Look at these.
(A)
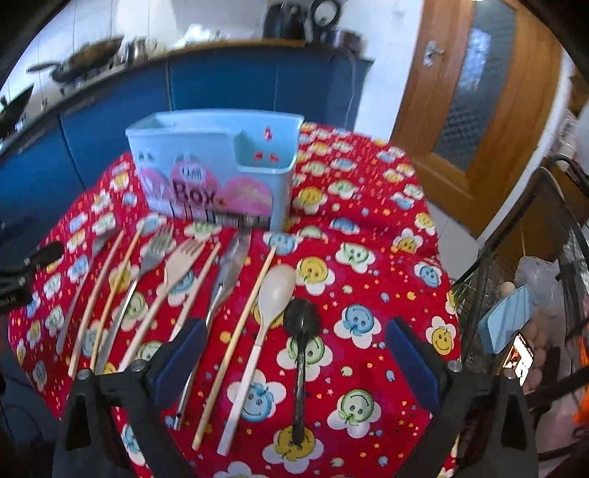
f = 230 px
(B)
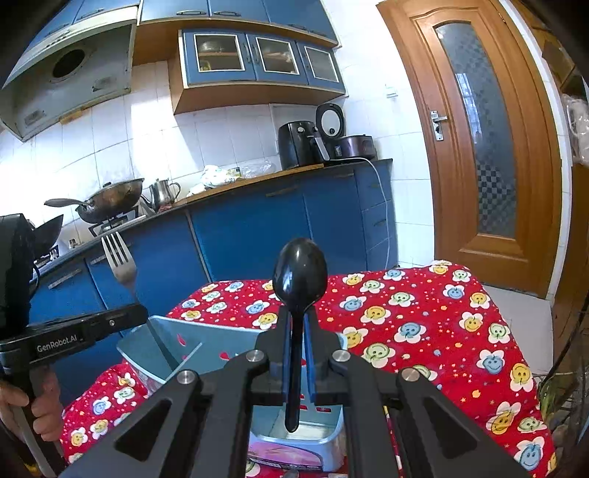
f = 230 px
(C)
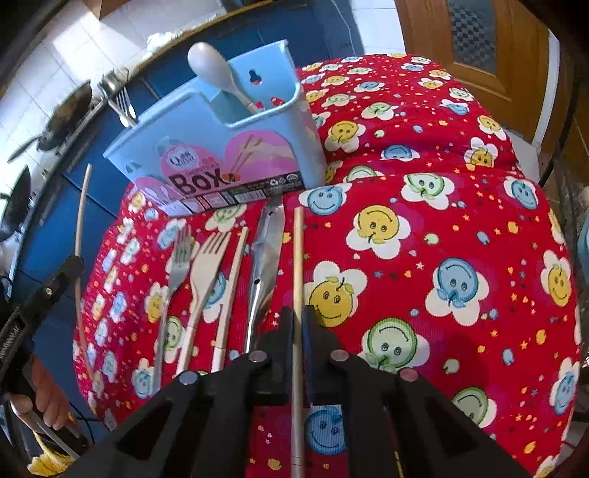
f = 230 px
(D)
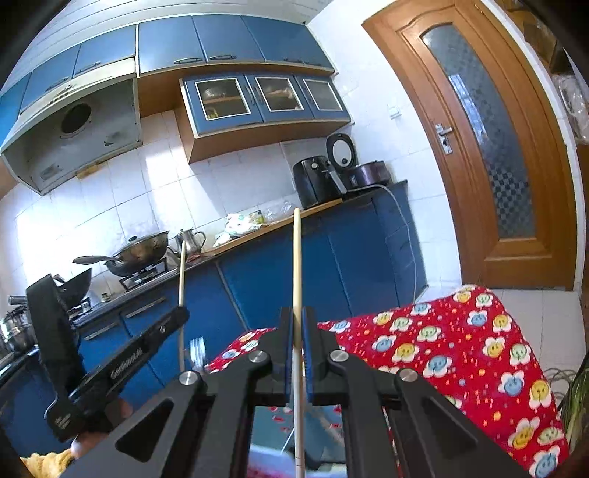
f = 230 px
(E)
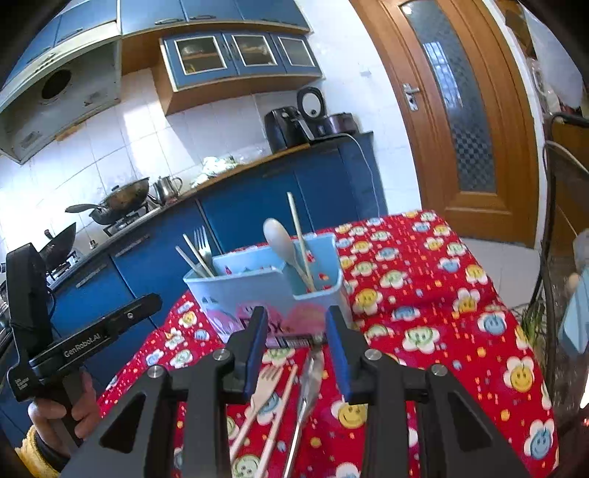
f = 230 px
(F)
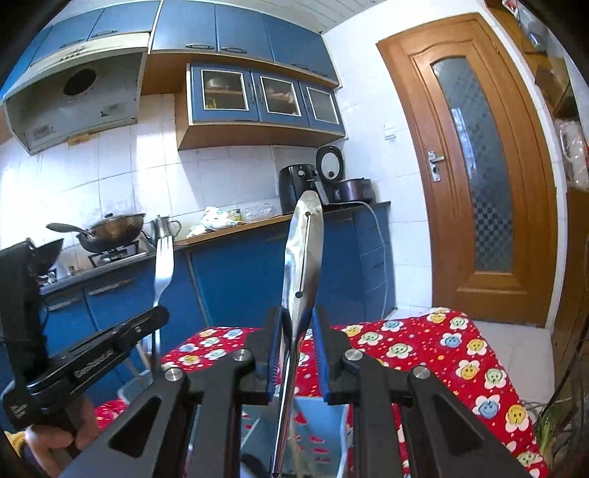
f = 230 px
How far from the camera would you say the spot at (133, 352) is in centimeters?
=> Its depth is about 53.6 centimeters.
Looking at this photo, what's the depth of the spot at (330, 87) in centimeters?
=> Somewhere near 133.0 centimeters.
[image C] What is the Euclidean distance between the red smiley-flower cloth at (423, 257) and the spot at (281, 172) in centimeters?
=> About 11.5 centimeters.
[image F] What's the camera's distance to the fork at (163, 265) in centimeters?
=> 20.9 centimeters.
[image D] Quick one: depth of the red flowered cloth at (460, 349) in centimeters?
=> The depth is 22.5 centimeters.
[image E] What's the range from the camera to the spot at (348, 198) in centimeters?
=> Estimated at 129.0 centimeters.
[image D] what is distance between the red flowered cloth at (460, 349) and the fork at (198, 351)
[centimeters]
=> 33.3 centimeters
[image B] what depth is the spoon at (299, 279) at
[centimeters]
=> Close to 11.2 centimeters.
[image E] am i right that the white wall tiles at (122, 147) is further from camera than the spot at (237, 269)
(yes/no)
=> Yes
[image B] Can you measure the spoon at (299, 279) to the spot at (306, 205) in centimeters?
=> ~86.2 centimeters
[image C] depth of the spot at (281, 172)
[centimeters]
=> Around 16.1 centimeters.
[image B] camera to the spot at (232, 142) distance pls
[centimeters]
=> Estimated at 117.9 centimeters.
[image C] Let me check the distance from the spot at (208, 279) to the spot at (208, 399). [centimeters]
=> ~10.3 centimeters
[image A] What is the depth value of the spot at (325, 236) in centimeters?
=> Approximately 25.7 centimeters.
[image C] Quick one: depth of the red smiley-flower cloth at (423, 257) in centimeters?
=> 11.5 centimeters or so.
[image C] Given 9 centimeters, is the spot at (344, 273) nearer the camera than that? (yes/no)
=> No
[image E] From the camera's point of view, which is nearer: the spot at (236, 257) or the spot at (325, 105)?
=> The spot at (236, 257), I think.
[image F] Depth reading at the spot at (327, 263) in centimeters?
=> Close to 105.7 centimeters.
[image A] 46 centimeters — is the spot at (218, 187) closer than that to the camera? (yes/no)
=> Yes
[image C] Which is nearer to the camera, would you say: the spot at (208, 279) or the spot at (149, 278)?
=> Pretty sure it's the spot at (208, 279).
